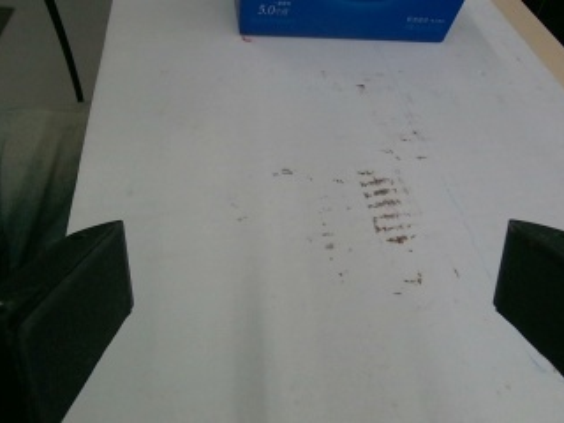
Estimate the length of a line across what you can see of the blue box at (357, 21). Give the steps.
True span: about 24.1 cm
Opposite edges: (238, 21), (452, 21)
Span in the image = 452 - 238 = 214 px
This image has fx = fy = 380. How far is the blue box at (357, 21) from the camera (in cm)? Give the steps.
Distance = focal length * true span / span in the image = 380 * 24.1 / 214 = 42.8 cm
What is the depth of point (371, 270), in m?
0.274
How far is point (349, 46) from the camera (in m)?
0.429
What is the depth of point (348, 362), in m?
0.236
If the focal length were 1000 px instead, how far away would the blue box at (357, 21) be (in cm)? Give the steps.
Distance = focal length * true span / span in the image = 1000 * 24.1 / 214 = 112.6 cm
